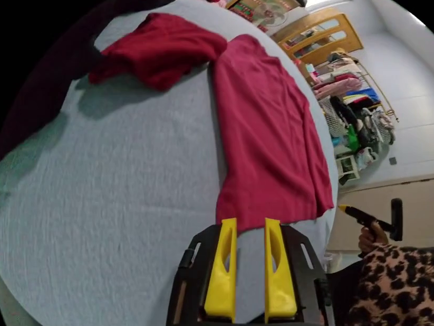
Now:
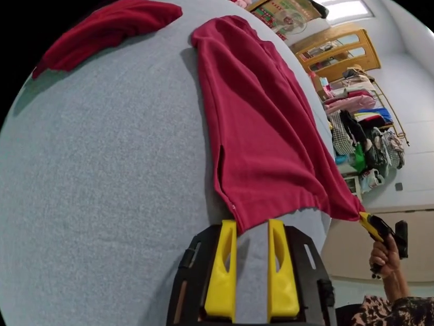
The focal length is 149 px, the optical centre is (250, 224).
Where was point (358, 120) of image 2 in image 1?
[347, 103]
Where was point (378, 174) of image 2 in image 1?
[372, 151]
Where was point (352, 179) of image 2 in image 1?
[348, 159]
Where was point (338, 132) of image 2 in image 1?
[330, 117]
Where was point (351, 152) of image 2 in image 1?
[344, 134]
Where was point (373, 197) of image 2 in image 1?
[369, 173]
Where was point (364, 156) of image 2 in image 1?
[356, 136]
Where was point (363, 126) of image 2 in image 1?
[352, 108]
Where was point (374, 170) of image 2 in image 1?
[368, 148]
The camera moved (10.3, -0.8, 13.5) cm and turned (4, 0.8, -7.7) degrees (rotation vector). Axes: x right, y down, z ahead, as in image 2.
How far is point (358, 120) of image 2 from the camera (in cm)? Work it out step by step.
In image 1: (347, 103)
Lens distortion: too large to triangulate
Estimated depth ≈ 138.9 cm
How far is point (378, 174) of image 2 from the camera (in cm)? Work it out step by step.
In image 1: (372, 151)
Lens distortion: too large to triangulate
Estimated depth ≈ 144.1 cm
